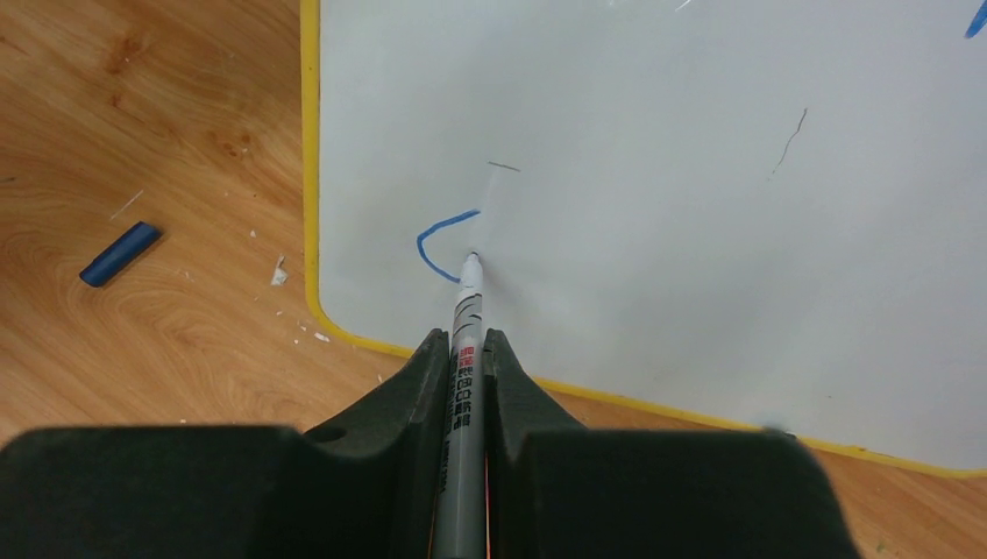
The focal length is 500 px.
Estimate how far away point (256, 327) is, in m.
0.263
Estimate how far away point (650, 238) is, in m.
0.184
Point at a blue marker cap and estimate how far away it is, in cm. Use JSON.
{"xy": [142, 235], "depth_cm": 26.1}
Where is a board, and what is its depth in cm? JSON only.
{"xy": [697, 163], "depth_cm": 16.5}
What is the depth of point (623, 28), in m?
0.143
